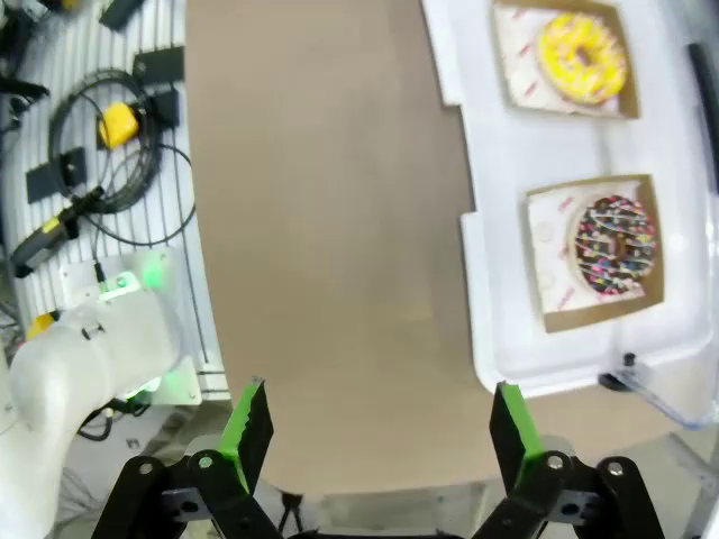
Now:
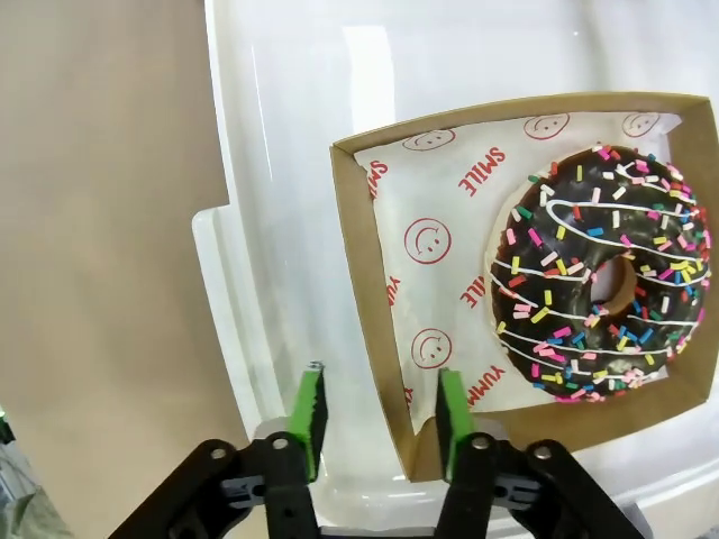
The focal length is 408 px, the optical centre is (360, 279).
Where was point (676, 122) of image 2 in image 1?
[638, 184]
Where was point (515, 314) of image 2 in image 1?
[584, 254]
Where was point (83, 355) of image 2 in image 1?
[345, 297]
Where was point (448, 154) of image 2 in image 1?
[554, 198]
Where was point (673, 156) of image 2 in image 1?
[637, 197]
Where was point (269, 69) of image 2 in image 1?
[487, 156]
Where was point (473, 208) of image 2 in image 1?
[561, 219]
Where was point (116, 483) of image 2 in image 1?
[334, 396]
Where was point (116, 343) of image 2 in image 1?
[377, 286]
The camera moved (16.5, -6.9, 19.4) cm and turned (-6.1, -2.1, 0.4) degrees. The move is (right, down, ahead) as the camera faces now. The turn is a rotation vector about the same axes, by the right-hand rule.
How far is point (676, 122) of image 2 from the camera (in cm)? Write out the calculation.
In image 1: (638, 184)
Lens distortion: too large to triangulate
Depth ≈ 12.0 cm
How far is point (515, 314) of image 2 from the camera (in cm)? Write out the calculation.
In image 1: (584, 254)
Lens distortion: too large to triangulate
Depth ≈ 12.5 cm
